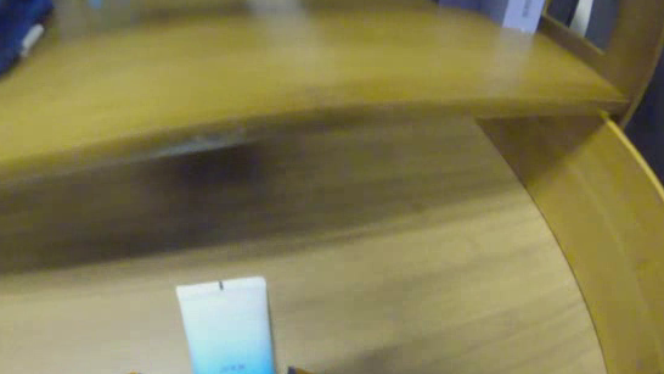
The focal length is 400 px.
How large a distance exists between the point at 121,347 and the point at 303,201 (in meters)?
0.150

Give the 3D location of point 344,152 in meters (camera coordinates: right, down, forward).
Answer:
(0.010, -0.028, 0.292)

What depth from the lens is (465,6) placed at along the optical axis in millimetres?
257

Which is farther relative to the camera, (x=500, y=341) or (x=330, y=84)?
(x=500, y=341)

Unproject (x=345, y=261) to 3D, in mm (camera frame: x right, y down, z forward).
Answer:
(9, 49, 230)

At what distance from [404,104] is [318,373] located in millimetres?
148

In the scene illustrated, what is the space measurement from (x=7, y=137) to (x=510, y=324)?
0.920 feet

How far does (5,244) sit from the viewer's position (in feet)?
0.648

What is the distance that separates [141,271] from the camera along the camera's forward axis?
20.4cm

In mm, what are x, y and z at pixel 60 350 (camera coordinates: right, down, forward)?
(-142, 101, 160)

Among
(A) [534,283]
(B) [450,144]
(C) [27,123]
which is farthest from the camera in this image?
(B) [450,144]

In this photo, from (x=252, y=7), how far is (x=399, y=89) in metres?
0.114

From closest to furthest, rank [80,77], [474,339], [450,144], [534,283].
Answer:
[80,77], [474,339], [534,283], [450,144]

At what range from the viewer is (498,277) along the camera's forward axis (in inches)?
9.30

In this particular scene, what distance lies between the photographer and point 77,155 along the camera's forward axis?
115 mm

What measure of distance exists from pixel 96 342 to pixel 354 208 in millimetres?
181

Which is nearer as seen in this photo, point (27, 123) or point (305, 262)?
point (27, 123)

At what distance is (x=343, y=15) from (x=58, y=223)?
235 mm

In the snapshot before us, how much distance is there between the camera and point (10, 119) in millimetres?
121

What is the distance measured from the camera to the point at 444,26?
8.75 inches

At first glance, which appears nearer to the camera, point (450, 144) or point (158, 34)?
point (158, 34)

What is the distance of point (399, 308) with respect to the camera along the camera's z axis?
213 millimetres

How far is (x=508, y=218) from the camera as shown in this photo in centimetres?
27.2
